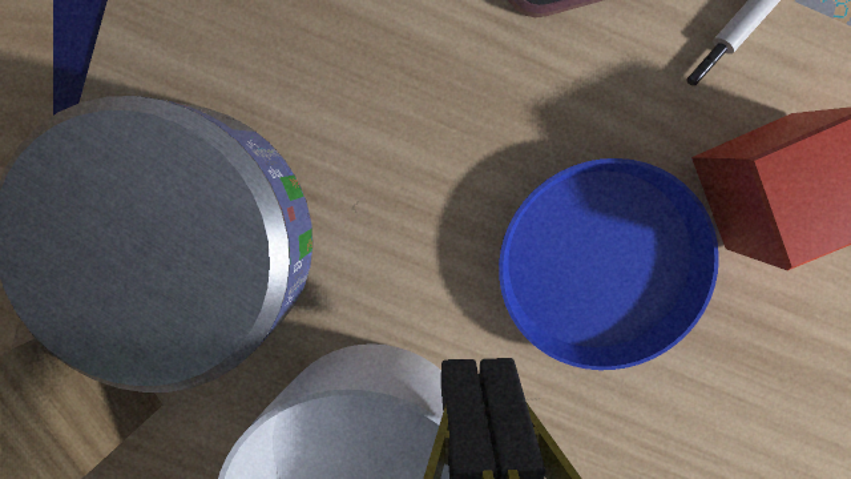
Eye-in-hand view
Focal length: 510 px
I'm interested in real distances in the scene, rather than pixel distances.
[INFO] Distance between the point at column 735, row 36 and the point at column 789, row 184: 4.9 cm
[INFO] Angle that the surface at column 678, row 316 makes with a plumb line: 20 deg
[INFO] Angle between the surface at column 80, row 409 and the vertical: 0 deg
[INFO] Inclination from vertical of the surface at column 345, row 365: 6 deg
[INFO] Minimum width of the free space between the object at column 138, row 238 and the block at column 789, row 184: 12.4 cm
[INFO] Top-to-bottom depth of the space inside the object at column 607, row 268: 0.9 cm
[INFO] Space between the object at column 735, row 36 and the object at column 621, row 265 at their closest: 2.8 cm
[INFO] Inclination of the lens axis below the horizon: 80 deg
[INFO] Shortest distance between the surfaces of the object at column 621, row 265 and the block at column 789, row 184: 0.6 cm
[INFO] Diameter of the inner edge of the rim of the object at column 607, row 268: 6.5 cm
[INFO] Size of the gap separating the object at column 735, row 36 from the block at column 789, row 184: 2.1 cm
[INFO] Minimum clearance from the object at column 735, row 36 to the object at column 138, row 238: 12.5 cm
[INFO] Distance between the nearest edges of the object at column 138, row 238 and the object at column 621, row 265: 6.1 cm
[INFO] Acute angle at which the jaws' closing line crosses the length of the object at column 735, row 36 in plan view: 50 deg
